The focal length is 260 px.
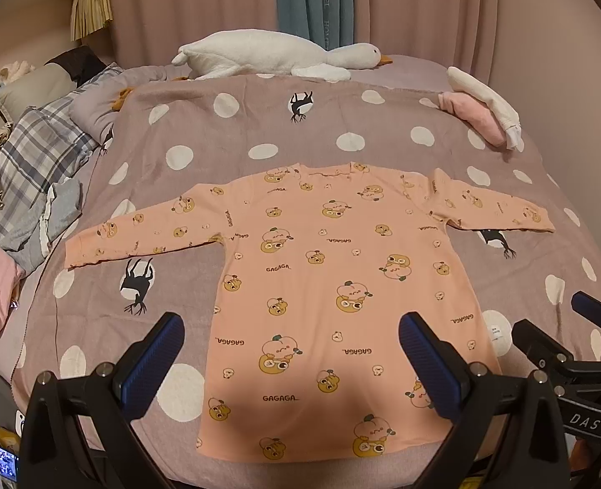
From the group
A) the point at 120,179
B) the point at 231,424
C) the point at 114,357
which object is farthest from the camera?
the point at 120,179

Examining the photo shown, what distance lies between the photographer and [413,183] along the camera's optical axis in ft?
1.49

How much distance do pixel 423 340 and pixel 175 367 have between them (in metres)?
0.27

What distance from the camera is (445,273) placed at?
1.051 feet

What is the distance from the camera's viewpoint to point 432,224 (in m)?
0.38

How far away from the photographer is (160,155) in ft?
1.64

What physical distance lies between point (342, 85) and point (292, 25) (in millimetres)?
745

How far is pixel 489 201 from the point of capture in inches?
16.56

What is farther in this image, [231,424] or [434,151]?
[434,151]

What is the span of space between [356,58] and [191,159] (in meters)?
0.79

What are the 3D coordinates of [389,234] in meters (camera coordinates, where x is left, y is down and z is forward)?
(-0.135, -0.014, 0.373)

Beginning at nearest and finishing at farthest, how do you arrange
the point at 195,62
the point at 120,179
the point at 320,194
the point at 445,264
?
the point at 445,264
the point at 320,194
the point at 120,179
the point at 195,62

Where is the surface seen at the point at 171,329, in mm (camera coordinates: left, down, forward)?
(55, 36, 95)

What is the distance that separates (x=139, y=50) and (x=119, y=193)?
123.9cm

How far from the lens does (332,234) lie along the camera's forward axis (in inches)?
14.80

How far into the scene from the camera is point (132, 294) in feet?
1.03

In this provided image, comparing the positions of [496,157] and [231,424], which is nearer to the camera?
[231,424]

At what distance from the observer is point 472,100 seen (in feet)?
1.66

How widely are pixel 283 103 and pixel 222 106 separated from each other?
16.0 cm

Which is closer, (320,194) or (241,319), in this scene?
(241,319)

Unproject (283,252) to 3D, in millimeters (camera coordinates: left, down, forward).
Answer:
(24, 11, 355)

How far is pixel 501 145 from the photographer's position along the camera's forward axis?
52.6cm

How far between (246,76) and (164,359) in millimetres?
717
